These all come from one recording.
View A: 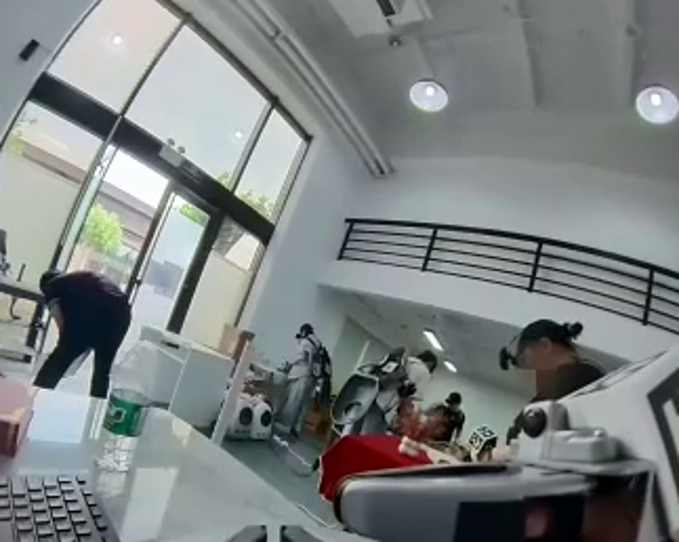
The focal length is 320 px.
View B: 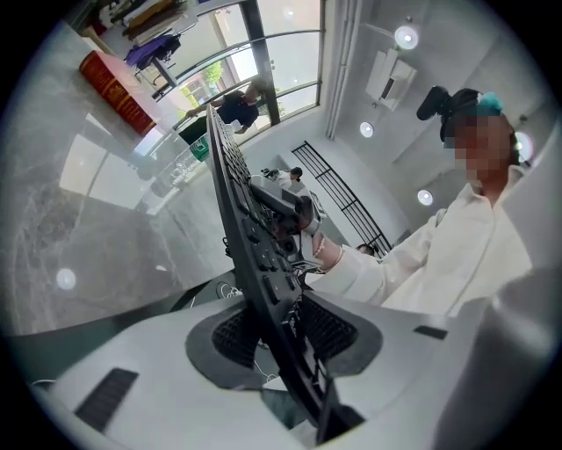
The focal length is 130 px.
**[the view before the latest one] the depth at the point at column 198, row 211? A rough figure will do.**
3.9 m.

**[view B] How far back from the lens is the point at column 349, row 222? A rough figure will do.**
4.6 m.

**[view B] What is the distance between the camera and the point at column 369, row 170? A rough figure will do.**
4.6 m.

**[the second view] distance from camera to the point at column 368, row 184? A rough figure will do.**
4.6 m.

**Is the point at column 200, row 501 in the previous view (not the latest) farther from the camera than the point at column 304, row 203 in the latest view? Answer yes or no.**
Yes.

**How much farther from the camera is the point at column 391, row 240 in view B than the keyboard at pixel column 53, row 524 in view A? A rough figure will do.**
4.1 m.

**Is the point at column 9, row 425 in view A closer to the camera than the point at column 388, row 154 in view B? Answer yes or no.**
Yes.

